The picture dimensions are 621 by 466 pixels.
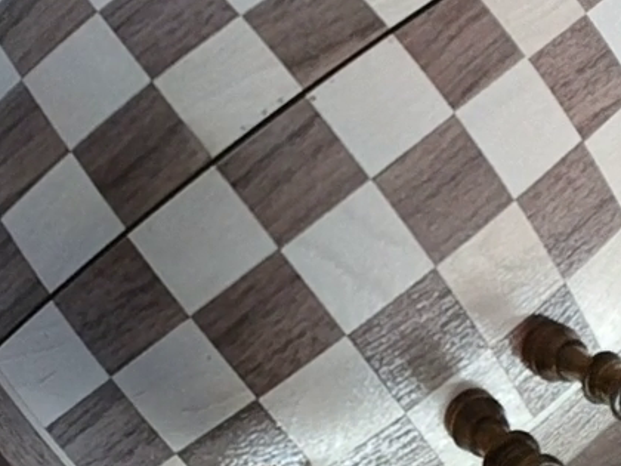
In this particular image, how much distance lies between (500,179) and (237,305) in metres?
0.08

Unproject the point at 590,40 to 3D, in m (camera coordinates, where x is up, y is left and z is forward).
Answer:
(0.061, -0.090, 0.134)

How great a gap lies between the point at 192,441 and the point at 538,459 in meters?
0.09

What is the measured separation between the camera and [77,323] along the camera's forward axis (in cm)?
13.0

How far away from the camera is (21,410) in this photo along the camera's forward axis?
0.426ft

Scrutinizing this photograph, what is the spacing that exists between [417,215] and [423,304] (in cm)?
2.4

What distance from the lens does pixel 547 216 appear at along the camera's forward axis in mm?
135

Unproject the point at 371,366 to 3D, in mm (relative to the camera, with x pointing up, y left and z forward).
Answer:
(-37, -17, 134)

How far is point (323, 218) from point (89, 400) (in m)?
0.09

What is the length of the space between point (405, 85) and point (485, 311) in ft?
0.22

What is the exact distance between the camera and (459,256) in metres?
0.13

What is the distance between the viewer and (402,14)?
132 millimetres

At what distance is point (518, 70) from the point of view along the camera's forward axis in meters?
0.13

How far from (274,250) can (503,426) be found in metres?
0.08

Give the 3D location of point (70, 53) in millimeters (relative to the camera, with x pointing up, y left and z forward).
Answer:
(53, 69, 128)

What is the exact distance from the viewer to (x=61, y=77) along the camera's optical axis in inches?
5.05

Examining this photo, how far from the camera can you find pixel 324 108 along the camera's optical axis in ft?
0.43

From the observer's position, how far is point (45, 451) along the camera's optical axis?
0.428ft
